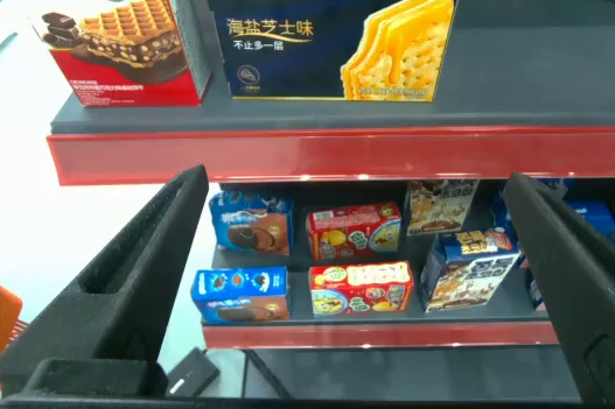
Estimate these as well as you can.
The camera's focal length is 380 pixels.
Depth reading at the blue cracker box located at (x=238, y=296)? [cm] Just the number.
53.5

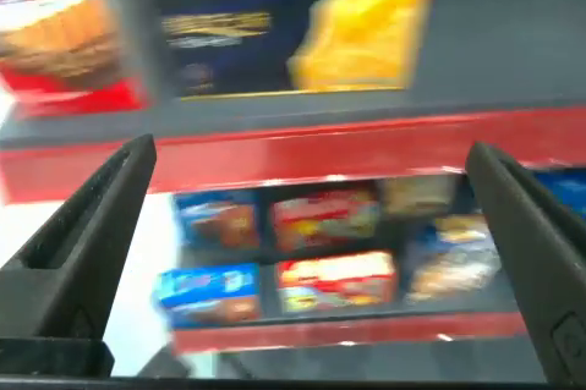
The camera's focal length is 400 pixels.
Depth reading at the blue cracker box located at (x=207, y=296)? [cm] Just the number.
51.8

